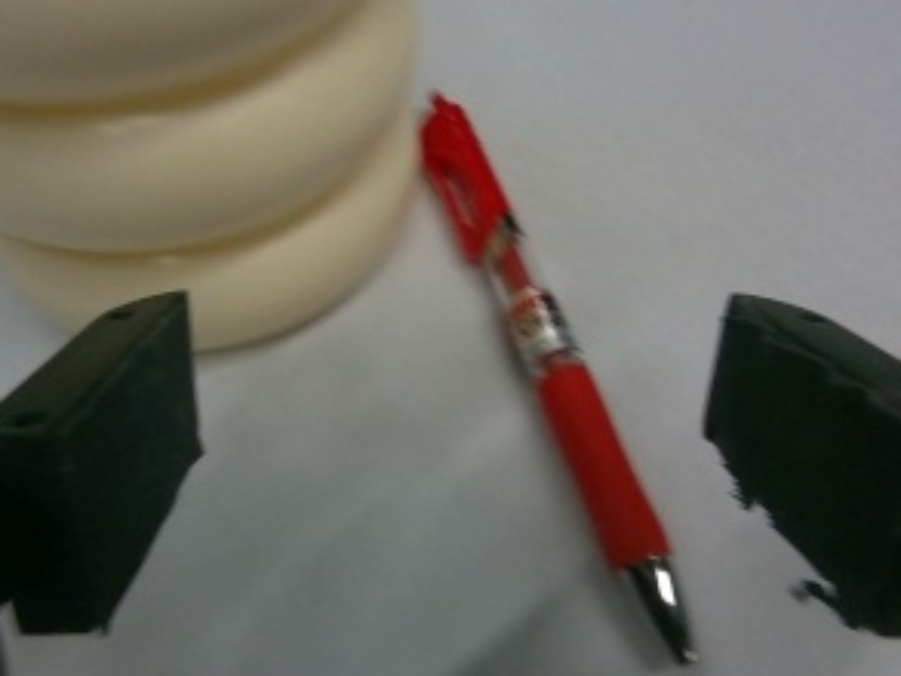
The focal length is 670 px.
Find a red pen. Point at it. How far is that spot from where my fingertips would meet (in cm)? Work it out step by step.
Where the fingertips would meet: at (447, 352), depth ≈ 11.4 cm
Red pen: at (551, 385), depth ≈ 13.3 cm
Ahead = object depth - fingertip depth = 13.3 - 11.4 = 1.9 cm
Right of the fingertips ≈ 2.2 cm
Down from the fingertips ≈ 0.8 cm
Straight-line distance = √(ahead² + right² + down²) = √(1.9² + 2.2² + 0.8²) = 3.0 cm
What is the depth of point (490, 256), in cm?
15.6
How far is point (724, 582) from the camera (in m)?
0.119
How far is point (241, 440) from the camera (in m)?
0.139
